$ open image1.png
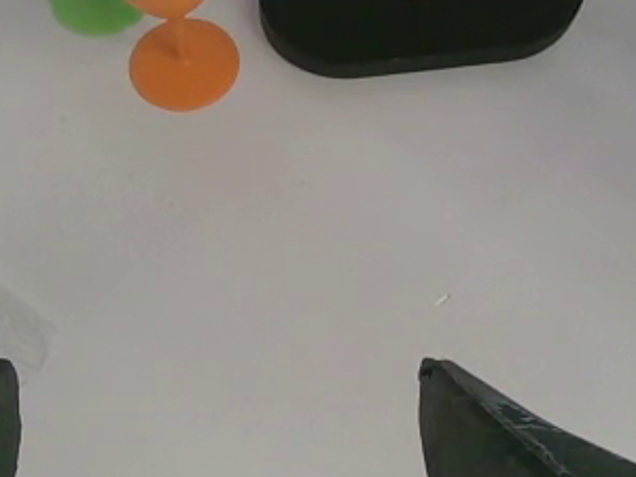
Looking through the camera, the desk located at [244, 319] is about 49 cm away.
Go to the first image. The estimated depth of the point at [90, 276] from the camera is 50 cm.
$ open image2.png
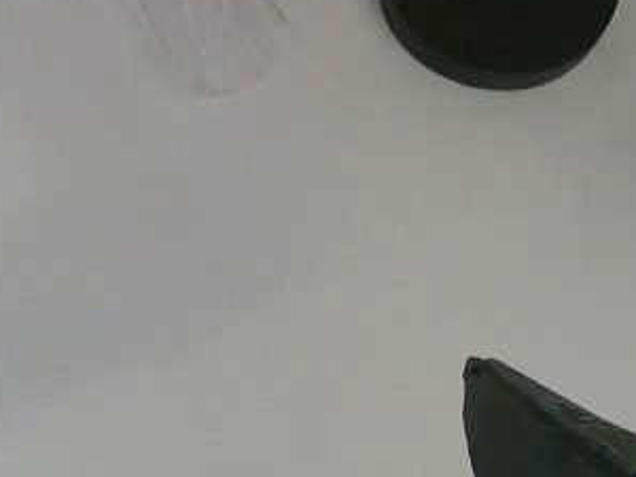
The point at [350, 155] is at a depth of 41 cm.
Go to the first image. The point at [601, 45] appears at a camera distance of 58 cm.
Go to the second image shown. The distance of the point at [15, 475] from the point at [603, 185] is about 31 cm.
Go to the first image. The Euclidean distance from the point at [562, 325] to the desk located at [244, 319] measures 19 cm.
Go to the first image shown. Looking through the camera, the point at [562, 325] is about 49 cm away.
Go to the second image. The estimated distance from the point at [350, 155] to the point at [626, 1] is 17 cm.
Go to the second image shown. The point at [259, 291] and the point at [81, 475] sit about 12 cm from each other.
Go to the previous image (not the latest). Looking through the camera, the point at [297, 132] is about 54 cm away.
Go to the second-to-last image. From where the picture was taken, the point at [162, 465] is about 45 cm away.
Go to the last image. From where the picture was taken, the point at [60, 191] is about 39 cm away.
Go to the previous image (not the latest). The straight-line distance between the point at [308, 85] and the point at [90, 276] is 19 cm.
